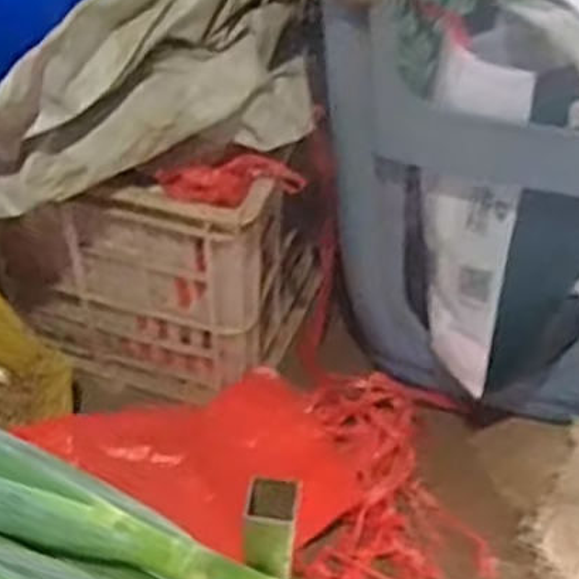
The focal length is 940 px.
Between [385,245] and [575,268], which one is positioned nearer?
[575,268]

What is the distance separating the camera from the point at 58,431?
0.925 meters

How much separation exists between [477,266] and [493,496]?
240 mm

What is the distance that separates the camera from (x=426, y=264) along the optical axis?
2.975 feet

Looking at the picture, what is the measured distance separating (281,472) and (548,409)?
0.879 ft

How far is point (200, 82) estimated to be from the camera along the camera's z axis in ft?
2.603

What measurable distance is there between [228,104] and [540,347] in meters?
0.346

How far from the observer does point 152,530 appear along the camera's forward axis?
476 mm

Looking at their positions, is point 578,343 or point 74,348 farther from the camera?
point 74,348

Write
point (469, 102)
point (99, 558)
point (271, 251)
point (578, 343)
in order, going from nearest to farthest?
point (99, 558) < point (469, 102) < point (578, 343) < point (271, 251)

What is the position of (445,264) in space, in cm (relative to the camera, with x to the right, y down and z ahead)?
(13.7, -2.1, 87.7)

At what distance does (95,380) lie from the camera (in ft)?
3.517

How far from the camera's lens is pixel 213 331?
0.949 metres

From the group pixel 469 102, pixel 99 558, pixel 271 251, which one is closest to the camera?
pixel 99 558

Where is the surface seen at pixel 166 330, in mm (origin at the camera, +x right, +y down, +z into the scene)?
(-130, 43, 983)

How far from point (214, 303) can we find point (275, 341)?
0.174 meters

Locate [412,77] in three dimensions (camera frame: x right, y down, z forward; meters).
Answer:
(0.106, -0.186, 0.879)

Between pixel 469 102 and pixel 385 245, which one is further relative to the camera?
pixel 385 245

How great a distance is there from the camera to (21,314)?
1.009 metres

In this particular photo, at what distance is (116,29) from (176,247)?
20.7 centimetres

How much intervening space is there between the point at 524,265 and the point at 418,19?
233 millimetres

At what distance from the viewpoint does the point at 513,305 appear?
854 mm

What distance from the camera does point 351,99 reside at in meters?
0.814
